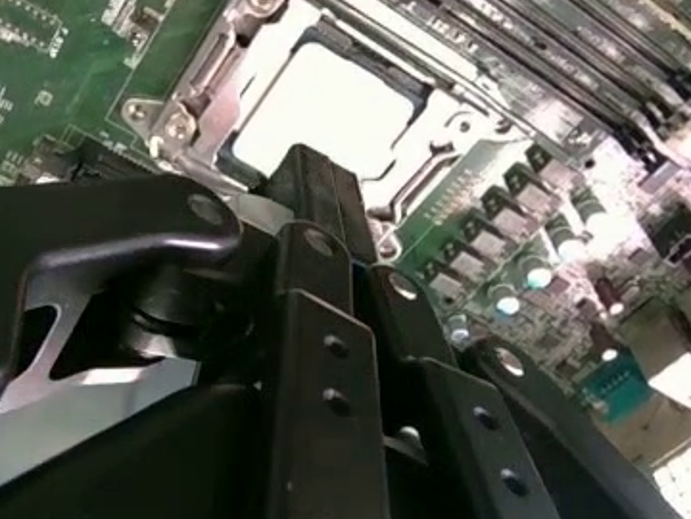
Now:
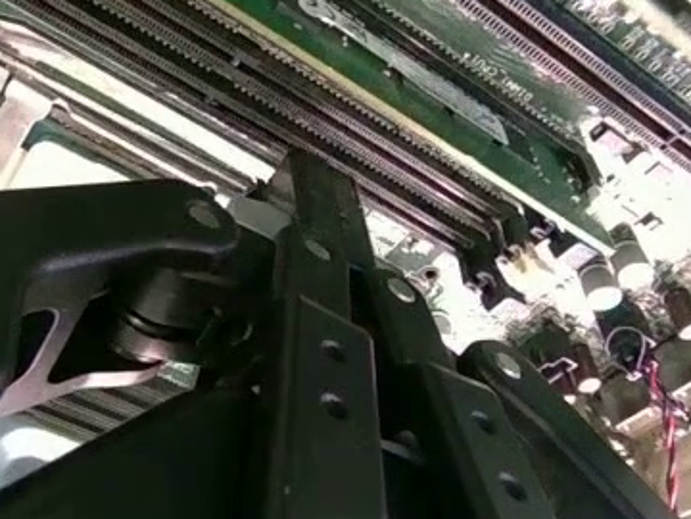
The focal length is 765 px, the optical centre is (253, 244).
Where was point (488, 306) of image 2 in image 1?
[651, 171]
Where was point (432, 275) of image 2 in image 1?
[591, 164]
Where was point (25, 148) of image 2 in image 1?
[293, 51]
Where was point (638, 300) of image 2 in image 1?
out of view
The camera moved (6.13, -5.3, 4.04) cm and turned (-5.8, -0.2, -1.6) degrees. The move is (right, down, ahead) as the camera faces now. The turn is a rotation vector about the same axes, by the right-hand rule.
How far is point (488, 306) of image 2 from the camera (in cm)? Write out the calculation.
Match in image 1: (651, 171)
Lens distortion: small
Corrected for the turn = (651, 171) rotated by (5.8, 0.2, 1.6) degrees = (663, 103)
Parallax in y = 103 - 306 = -203 px
Pixels from centre = 103 - 244 = -141 px
Depth = (focal length × move down - pixels from centre × move ahead) / parallax = (765 × (-5.3) - (-141) × 4.04) / (-203) = (-4054.5 - (-569.64)) / (-203) = -3484.86 / (-203) = 17.2 cm
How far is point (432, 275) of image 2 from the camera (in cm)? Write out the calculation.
Match in image 1: (591, 164)
Lens distortion: small
Corrected for the turn = (591, 164) rotated by (5.8, 0.2, 1.6) degrees = (603, 94)
Parallax in y = 94 - 275 = -181 px
Pixels from centre = 94 - 244 = -150 px
Depth = (focal length × move down - pixels from centre × move ahead) / parallax = (765 × (-5.3) - (-150) × 4.04) / (-181) = (-4054.5 - (-606)) / (-181) = -3448.5 / (-181) = 19.1 cm
